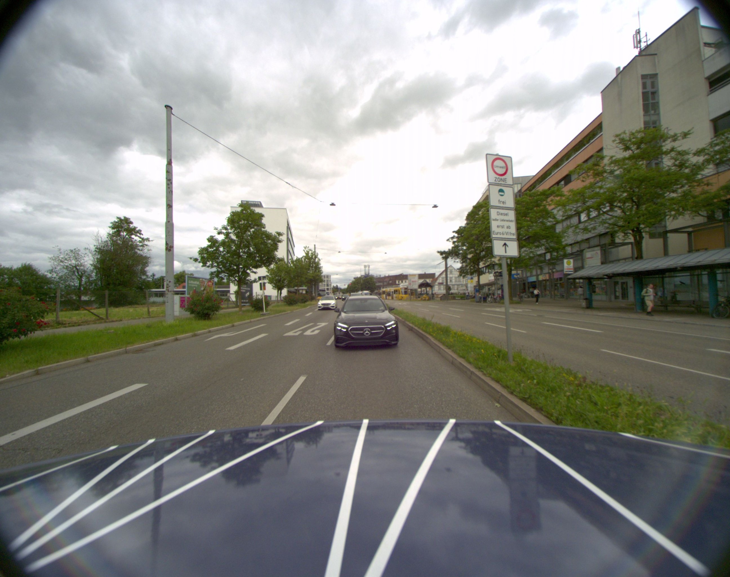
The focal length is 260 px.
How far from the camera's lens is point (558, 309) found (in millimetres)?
21955

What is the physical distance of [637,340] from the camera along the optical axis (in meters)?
9.49

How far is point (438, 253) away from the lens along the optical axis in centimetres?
3789

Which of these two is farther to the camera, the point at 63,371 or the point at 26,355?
the point at 26,355

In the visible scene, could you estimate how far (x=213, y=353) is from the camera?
7.95 m

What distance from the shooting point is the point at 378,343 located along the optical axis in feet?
24.9

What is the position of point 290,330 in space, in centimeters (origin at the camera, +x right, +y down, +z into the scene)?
(-375, 190, 1261)

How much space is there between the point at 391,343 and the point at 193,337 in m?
8.28

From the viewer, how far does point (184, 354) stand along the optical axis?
26.4ft

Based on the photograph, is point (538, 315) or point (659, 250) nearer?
point (538, 315)

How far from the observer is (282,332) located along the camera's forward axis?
11.8 meters

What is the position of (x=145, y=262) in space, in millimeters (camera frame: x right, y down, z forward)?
(-34498, -4547, 39954)

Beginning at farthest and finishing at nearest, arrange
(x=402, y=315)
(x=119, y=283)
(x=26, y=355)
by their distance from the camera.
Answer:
(x=119, y=283) > (x=402, y=315) > (x=26, y=355)

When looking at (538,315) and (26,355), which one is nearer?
(26,355)

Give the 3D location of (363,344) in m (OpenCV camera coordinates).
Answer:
(-0.09, 1.57, 7.65)

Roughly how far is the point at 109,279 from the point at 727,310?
61493 mm

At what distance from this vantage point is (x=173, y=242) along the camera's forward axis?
43.2 ft

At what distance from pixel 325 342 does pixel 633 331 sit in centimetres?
1394

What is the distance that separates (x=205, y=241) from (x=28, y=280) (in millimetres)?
31101

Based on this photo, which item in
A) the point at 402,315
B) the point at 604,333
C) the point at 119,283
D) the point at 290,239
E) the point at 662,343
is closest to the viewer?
the point at 662,343

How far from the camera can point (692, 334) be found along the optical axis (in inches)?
421

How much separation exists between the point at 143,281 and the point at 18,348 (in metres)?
46.8

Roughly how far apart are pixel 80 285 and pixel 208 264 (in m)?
32.3
